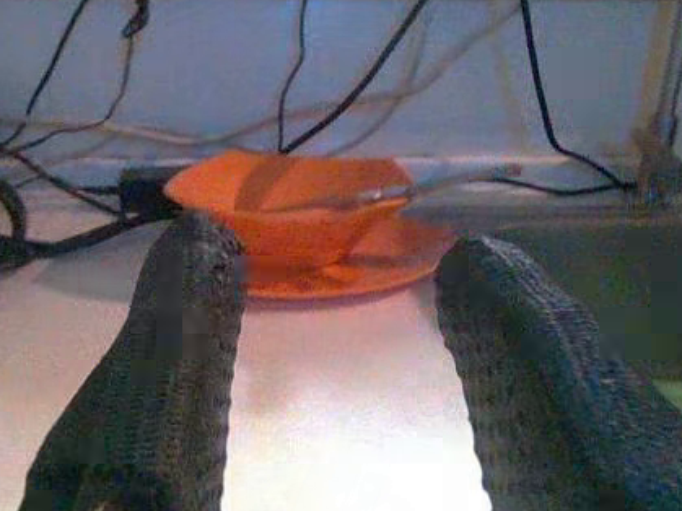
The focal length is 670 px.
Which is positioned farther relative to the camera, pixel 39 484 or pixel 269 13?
pixel 269 13

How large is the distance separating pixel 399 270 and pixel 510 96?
283mm

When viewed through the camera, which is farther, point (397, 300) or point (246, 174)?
point (246, 174)

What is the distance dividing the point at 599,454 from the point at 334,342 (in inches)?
13.00

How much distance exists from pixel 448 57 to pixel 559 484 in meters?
0.623

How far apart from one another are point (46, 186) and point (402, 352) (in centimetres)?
42.6

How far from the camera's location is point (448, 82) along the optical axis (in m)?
0.662

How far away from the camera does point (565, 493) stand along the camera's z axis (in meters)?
0.066

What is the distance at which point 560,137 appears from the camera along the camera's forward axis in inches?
27.46

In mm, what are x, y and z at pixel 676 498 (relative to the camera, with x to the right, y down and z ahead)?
(28, 21, 59)

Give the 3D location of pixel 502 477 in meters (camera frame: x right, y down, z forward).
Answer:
(0.019, 0.027, 0.081)

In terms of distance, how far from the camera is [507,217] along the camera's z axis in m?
0.634

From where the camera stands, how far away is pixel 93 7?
59.8cm

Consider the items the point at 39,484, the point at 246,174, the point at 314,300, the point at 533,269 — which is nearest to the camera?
the point at 39,484

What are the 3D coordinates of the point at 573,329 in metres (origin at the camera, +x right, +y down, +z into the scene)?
(0.025, 0.008, 0.075)

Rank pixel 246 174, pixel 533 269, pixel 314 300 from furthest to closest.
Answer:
pixel 246 174 → pixel 314 300 → pixel 533 269

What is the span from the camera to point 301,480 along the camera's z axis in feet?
0.891

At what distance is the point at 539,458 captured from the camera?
0.071 meters

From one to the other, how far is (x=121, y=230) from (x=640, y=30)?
0.535 m

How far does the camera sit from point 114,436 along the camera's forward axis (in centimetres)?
6.1

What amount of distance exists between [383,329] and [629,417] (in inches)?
13.64

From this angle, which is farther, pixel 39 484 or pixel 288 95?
pixel 288 95

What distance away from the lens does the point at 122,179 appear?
61.0cm
